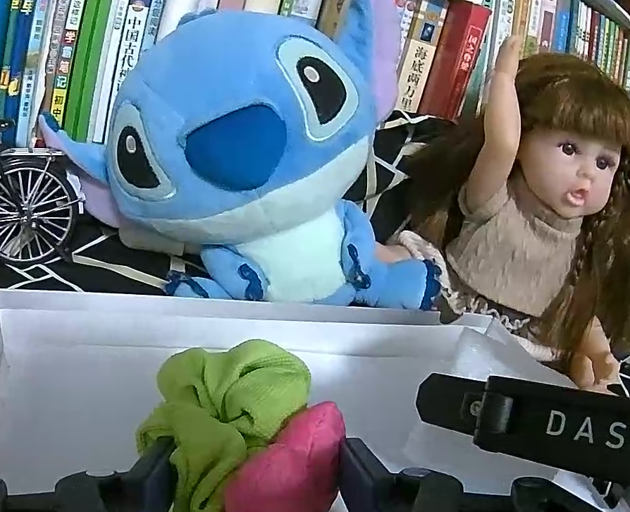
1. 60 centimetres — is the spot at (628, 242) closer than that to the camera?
yes
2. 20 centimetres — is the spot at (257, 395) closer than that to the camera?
yes
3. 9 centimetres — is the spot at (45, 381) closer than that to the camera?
no
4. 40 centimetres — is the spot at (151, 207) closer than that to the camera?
yes
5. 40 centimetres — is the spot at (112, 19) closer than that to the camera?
yes
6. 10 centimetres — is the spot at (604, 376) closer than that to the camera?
no
